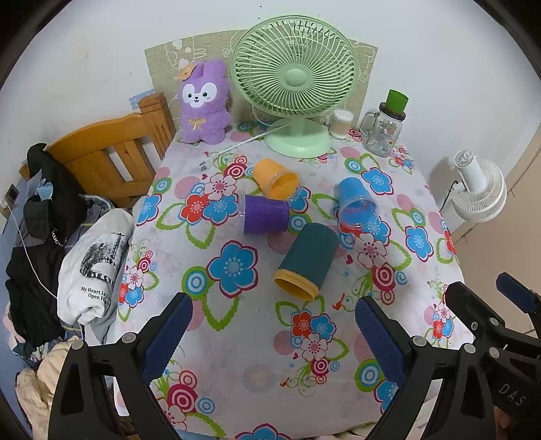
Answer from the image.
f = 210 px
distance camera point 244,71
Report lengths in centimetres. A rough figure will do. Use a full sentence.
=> In this image, the depth of point 244,71 is roughly 27 centimetres.
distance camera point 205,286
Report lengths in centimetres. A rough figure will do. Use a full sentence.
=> In this image, the depth of point 205,286 is roughly 32 centimetres.
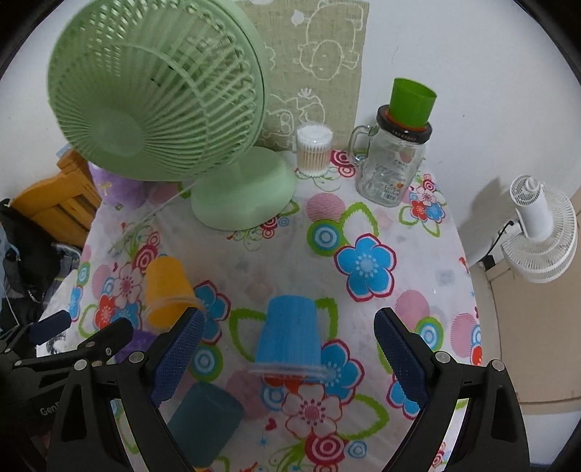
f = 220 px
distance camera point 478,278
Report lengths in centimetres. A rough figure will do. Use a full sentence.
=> In this image, the depth of point 478,278 is roughly 96 centimetres.
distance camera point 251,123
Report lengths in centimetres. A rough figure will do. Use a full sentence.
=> In this image, the depth of point 251,123 is roughly 15 centimetres.
